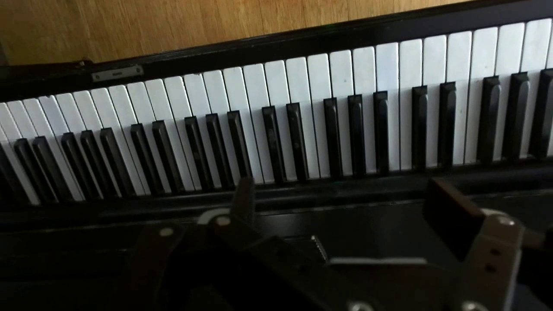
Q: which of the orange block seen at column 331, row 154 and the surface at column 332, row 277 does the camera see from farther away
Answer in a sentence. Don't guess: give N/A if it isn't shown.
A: N/A
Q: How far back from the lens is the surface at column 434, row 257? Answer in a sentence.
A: Relative to the camera, the surface at column 434, row 257 sits at a depth of 29.9cm.
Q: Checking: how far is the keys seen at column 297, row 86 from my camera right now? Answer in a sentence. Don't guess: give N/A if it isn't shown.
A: Judging by eye, the keys seen at column 297, row 86 are 35.0cm from the camera.
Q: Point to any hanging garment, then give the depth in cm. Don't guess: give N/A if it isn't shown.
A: N/A
